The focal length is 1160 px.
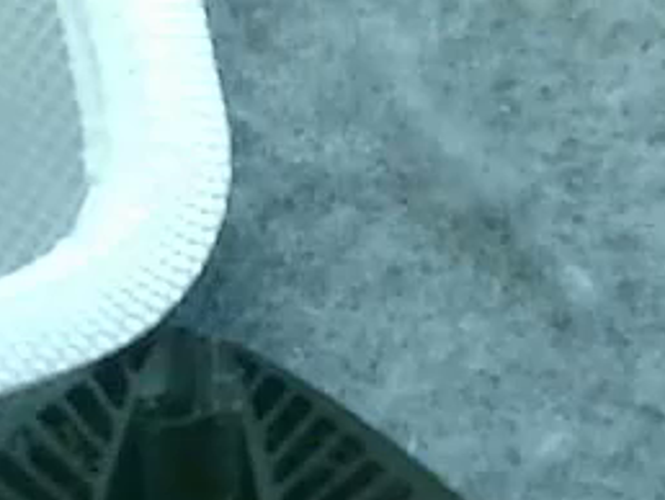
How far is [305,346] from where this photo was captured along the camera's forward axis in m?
0.139

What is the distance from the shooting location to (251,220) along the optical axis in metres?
0.140

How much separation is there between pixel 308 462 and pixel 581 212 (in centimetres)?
5.3

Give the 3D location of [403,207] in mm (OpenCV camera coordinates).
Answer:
(9, -5, 140)

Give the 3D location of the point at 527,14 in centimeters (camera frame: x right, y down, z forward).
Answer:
(2.4, -2.9, 14.2)

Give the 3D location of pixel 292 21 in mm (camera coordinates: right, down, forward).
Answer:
(-5, -28, 141)

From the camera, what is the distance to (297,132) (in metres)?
0.140

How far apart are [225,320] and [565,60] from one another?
0.171ft

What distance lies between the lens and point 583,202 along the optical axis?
14.1 cm

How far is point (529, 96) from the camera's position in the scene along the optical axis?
14.2 cm

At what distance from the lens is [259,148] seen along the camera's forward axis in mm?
140

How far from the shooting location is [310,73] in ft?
0.462

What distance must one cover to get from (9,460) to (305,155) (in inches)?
2.13

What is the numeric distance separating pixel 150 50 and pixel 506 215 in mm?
47

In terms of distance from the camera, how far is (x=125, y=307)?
112 mm

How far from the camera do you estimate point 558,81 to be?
142 millimetres
